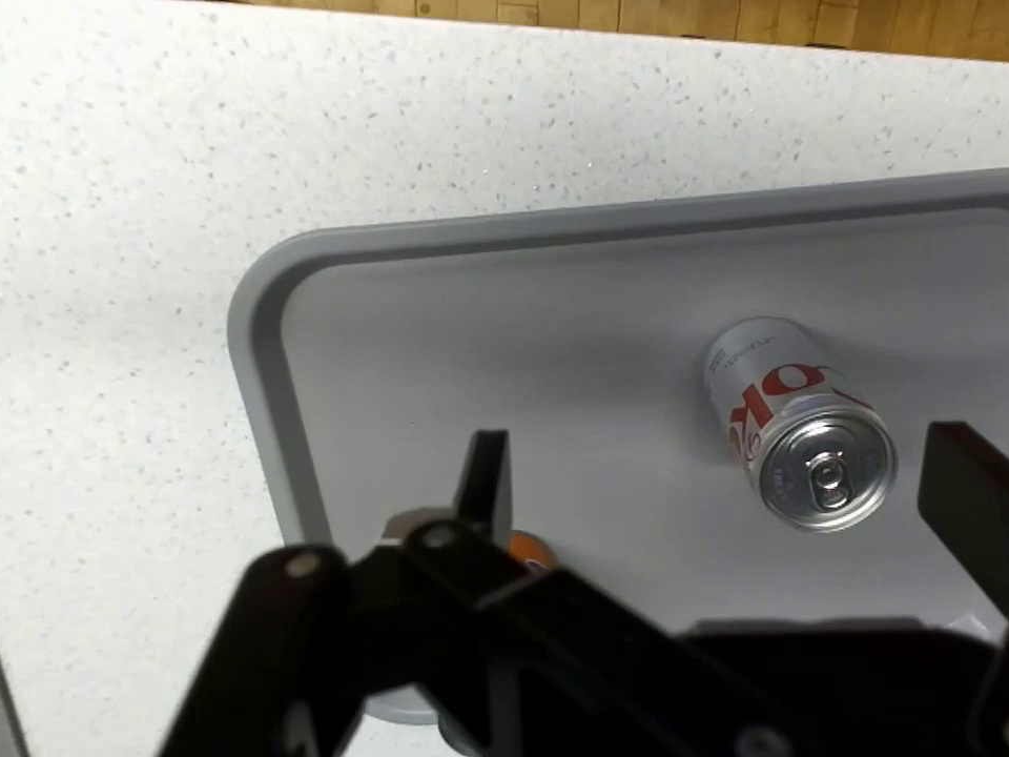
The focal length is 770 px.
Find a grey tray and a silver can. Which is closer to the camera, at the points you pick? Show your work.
Grey tray: at (544, 316), depth ≈ 37.6 cm
Silver can: at (786, 404), depth ≈ 29.8 cm
Depths: 29.8 < 37.6
Closer: silver can
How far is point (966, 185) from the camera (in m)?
0.343
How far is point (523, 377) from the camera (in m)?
0.389
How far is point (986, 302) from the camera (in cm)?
38.5
